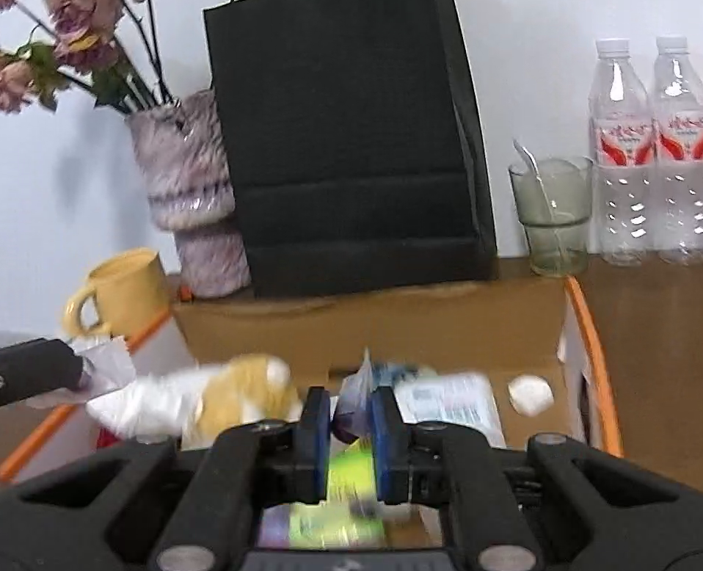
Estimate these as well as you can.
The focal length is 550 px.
Prompt: What is the distance between the spot at pixel (175, 208) and the spot at pixel (274, 132), measured point to point? (Unit: millimetres)
Response: I'd say 160 mm.

Prompt: What is the depth separation between the spot at pixel (660, 120) and the spot at pixel (304, 253), the farther of the two? (Unit: millimetres)
Response: Looks like 132 mm.

Prompt: Which one is farther, camera-wise: the spot at pixel (175, 208) or the spot at pixel (675, 184)?
Response: The farther one is the spot at pixel (175, 208).

